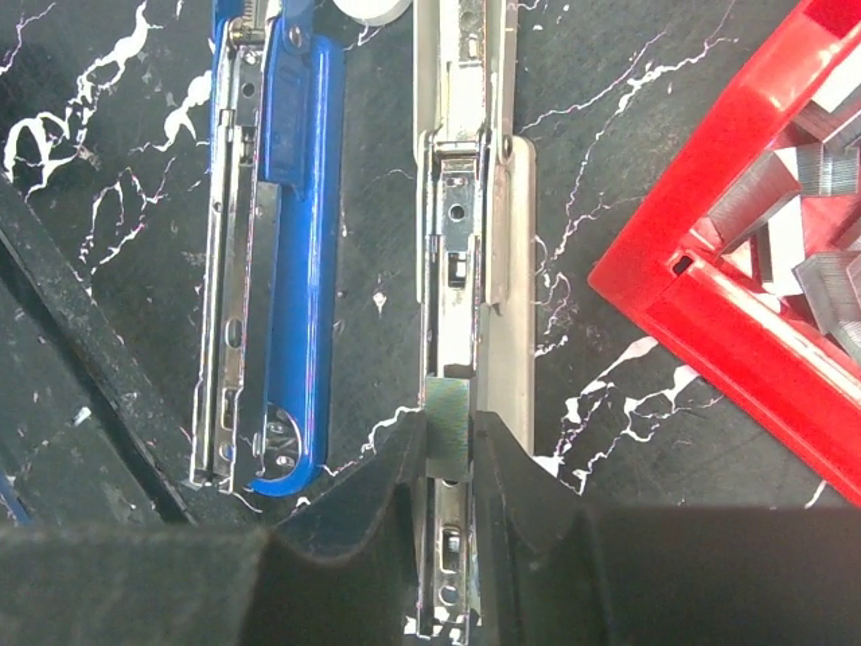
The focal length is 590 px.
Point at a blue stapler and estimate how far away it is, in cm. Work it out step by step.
Location: (261, 413)
Edges: (207, 243), (335, 250)
Size in pixels = √((335 - 207)² + (250 - 243)²) = 128 px
True size ≈ 3.9 cm
Distance from the camera = focal length × true size / size in pixels = 590 × 3.9 / 128 = 18.0 cm
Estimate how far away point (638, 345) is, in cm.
17.0
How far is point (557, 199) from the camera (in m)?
0.171
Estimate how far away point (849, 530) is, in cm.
3.9
